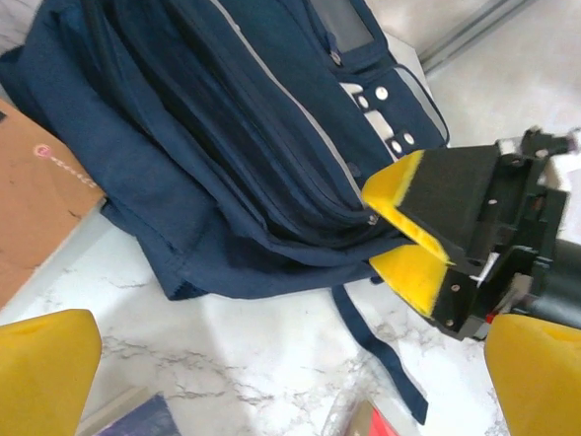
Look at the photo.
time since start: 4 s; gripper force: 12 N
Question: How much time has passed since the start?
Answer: It has been 4 seconds since the start.

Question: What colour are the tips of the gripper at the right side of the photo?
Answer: Yellow

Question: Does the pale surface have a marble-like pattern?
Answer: Yes, the pale surface has a marble-like pattern.

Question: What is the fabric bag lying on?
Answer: A marble-patterned surface

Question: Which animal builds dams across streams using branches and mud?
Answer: The beaver

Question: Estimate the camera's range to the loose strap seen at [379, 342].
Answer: Around 36.2cm

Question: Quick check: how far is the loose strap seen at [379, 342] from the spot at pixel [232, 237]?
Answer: Around 19.6cm

